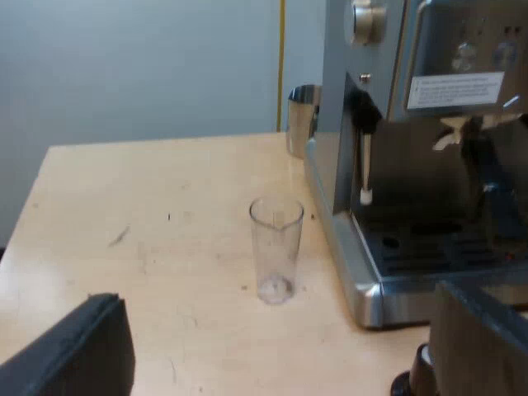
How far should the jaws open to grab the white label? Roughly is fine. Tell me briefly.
It measures about 0.02 m.
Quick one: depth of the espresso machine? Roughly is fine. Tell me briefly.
Roughly 0.52 m.
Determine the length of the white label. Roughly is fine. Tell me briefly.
Estimated 0.07 m.
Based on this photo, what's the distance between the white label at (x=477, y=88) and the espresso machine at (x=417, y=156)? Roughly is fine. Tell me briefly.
0.16 m
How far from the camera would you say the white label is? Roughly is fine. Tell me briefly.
0.37 m from the camera.
